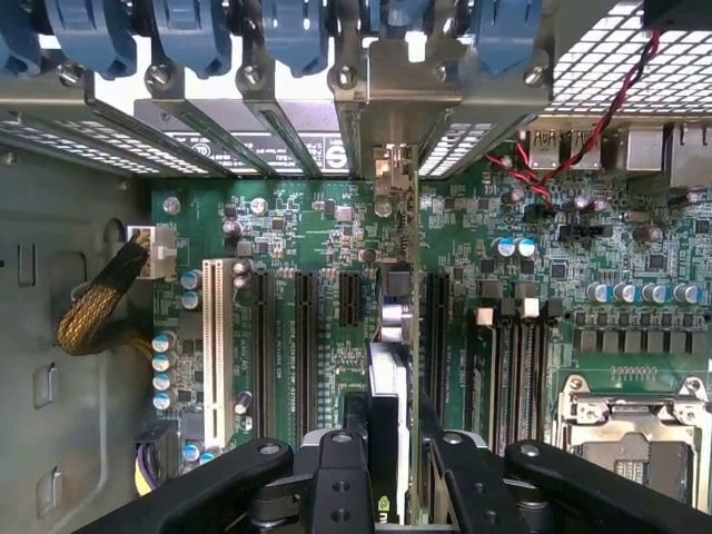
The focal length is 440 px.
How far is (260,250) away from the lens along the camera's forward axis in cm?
20.6

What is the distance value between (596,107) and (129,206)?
0.20 metres

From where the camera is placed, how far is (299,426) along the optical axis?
0.683ft

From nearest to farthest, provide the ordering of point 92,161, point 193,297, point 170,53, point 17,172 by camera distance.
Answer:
point 170,53 < point 17,172 < point 92,161 < point 193,297

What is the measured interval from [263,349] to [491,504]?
140 millimetres

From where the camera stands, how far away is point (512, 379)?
20.6 centimetres

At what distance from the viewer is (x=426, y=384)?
0.679 ft

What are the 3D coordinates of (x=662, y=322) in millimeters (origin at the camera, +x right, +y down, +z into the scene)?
(144, 24, 205)

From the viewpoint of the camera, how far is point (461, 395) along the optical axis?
0.21 meters

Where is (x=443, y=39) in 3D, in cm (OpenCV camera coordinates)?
(1.8, -4.9, 9.2)

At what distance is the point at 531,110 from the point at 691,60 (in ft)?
0.20

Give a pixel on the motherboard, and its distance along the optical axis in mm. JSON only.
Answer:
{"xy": [302, 234], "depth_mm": 205}

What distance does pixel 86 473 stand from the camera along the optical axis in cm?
17.3

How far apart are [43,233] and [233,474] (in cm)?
11.2

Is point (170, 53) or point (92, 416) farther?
point (92, 416)

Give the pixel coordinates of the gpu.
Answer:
(392,335)

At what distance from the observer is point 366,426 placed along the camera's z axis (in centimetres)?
13.2

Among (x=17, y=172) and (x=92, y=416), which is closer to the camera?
(x=17, y=172)

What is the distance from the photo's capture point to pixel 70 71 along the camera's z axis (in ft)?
0.31
